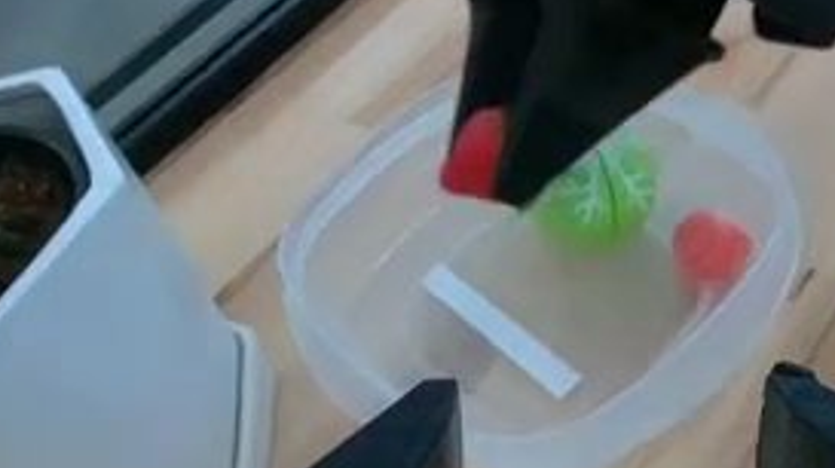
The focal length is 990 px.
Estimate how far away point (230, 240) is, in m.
0.452
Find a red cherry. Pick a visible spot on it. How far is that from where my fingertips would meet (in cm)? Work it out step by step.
Where the fingertips would meet: at (603, 419), depth ≈ 11.0 cm
Red cherry: at (472, 163), depth ≈ 31.8 cm
Forward = object depth - fingertip depth = 31.8 - 11.0 = 20.8 cm
Right of the fingertips ≈ -2.3 cm
Down from the fingertips ≈ -4.6 cm
Total distance = √(forward² + right² + down²) = √(20.8² + (-2.3)² + (-4.6)²) = 21.4 cm
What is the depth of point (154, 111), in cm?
49.7
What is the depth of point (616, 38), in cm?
28.5
